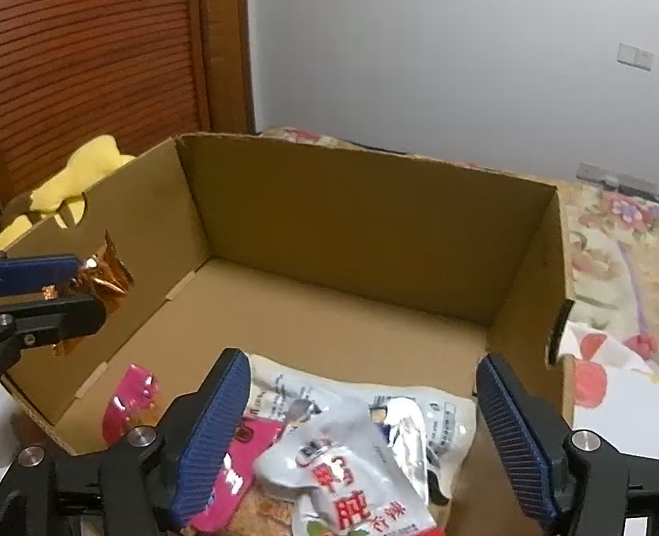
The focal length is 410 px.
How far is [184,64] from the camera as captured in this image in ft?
3.429

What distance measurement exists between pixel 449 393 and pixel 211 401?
19.7 cm

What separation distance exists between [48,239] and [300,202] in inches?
7.39

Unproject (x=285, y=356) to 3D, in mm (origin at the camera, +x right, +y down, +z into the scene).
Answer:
(-32, 63, 288)

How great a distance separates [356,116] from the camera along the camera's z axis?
2.012 meters

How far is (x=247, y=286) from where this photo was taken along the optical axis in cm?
35.0

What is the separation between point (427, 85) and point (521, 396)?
192.7cm

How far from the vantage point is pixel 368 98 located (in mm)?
1927

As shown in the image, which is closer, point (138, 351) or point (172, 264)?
point (138, 351)

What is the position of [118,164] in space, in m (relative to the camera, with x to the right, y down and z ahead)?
(-0.381, -0.178, 0.647)

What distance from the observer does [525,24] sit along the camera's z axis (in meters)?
1.378

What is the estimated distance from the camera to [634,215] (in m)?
0.929

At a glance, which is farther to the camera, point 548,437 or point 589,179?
point 589,179

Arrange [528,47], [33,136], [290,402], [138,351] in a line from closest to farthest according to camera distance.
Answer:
[290,402] → [138,351] → [33,136] → [528,47]

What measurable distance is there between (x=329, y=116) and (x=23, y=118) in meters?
1.656

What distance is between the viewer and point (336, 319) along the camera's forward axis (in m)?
0.314

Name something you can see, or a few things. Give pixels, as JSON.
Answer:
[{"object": "pink packet", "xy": [227, 481]}]

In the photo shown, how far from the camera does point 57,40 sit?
659mm
